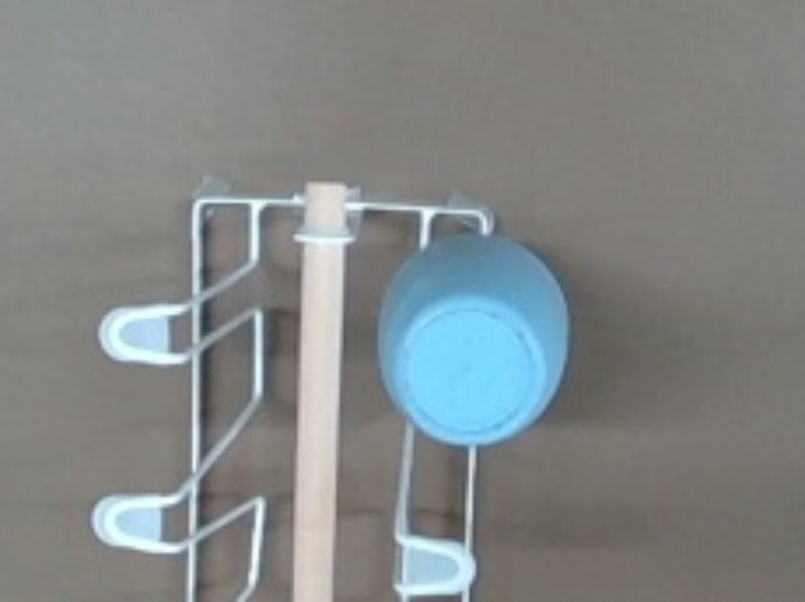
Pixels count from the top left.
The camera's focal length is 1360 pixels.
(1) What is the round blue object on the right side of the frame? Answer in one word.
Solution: Cup
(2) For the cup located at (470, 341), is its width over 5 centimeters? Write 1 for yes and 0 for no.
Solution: 1
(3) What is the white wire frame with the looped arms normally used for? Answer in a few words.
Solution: Holding cups or mugs
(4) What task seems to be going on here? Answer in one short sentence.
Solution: A cup is being hung on or taken off a wire rack.
